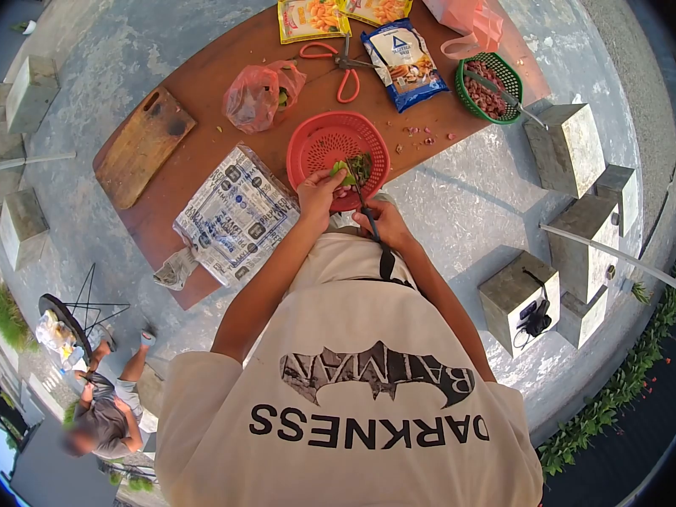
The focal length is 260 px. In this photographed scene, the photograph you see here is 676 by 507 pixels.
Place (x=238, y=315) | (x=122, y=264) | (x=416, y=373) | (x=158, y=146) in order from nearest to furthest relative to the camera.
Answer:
1. (x=416, y=373)
2. (x=238, y=315)
3. (x=158, y=146)
4. (x=122, y=264)

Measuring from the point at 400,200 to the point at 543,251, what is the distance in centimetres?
144.6

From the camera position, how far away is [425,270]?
0.454m

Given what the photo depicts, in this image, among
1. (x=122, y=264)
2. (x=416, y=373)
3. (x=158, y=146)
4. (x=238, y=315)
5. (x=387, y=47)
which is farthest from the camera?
(x=122, y=264)

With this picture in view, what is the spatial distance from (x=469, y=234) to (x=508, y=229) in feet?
1.163

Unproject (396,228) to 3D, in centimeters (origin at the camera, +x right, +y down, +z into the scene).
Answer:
(11.2, -4.8, 48.7)

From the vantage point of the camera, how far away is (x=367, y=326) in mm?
320

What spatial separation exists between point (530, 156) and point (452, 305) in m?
1.701

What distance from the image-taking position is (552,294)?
4.285ft

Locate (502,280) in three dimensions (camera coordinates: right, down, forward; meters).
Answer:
(1.161, 0.194, 1.560)

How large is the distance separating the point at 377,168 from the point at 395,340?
1.420 ft

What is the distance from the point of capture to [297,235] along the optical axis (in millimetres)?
434

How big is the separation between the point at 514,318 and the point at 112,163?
2.101m

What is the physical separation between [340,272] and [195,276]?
0.497 m

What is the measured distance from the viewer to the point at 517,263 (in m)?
1.577

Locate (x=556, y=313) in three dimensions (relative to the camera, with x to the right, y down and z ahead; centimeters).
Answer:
(163.0, 44.5, 137.5)

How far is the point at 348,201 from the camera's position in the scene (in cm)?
63.4

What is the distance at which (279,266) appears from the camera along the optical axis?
0.425m

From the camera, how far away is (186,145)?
56.3cm

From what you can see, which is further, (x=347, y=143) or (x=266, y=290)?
(x=347, y=143)

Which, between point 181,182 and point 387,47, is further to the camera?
point 181,182

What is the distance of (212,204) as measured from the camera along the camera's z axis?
62.0cm

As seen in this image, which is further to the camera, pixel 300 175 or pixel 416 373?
pixel 300 175
